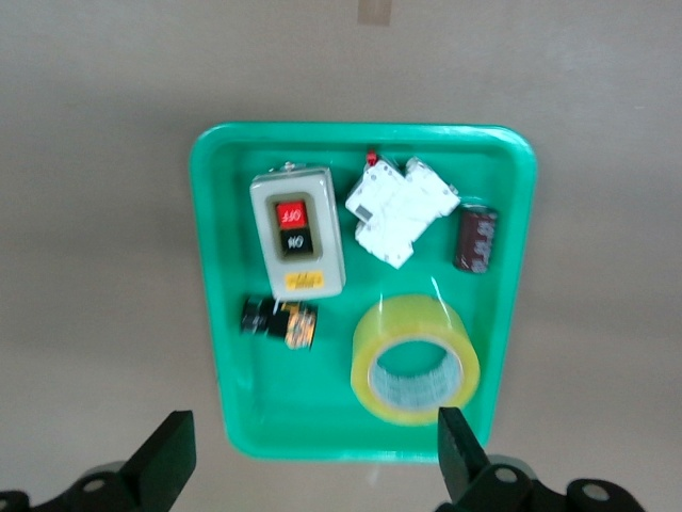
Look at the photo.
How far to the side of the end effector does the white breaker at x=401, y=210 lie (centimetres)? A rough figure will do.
Right 5 cm
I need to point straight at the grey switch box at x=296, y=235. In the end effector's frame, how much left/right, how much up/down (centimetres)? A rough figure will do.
Left 3 cm, then up 7 cm
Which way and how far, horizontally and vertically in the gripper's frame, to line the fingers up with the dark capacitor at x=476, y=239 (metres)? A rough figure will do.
Right 0.11 m, then up 0.06 m
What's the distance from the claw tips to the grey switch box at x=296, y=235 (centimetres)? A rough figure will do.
Approximately 16 cm
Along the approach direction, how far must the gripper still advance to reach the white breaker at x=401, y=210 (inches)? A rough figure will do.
Approximately 6 in
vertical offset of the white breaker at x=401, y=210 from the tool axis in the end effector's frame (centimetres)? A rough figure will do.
Up 9 cm
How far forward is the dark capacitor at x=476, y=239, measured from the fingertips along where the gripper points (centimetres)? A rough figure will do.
Approximately 17 cm
